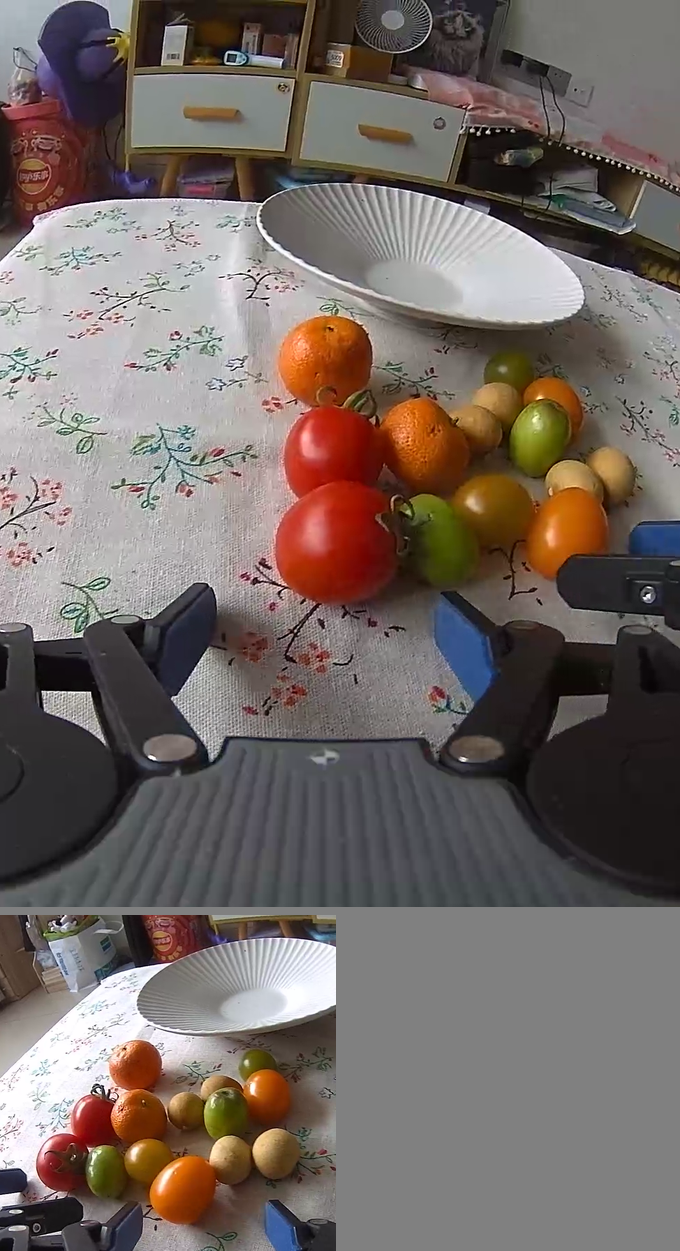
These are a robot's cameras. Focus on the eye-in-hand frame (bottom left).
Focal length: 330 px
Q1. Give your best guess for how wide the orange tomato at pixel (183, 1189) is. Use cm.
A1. 3.1 cm.

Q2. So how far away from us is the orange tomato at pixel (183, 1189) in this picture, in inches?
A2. 6.1 in.

